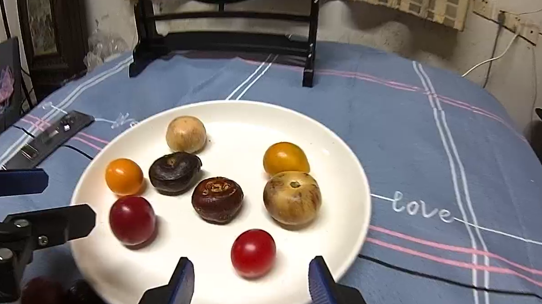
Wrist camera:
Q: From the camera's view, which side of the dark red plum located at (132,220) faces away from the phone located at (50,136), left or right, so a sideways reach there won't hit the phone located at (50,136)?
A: right
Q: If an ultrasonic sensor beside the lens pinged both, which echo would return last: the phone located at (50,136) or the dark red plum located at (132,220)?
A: the phone
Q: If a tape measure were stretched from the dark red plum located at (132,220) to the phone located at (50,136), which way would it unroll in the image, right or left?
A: left
